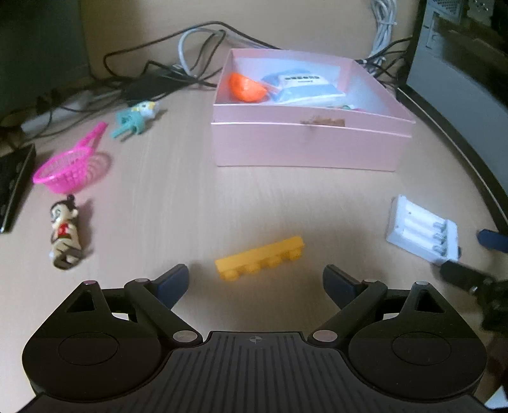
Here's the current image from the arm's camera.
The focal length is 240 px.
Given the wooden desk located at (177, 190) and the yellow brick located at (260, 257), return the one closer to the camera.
The yellow brick.
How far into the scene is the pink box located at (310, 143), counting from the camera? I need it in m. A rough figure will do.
0.21 meters.
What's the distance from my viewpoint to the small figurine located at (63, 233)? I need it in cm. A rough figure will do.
15 centimeters.
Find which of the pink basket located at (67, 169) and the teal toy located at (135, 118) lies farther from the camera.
The teal toy.
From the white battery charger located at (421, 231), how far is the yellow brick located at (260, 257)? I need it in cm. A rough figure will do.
15 centimeters.
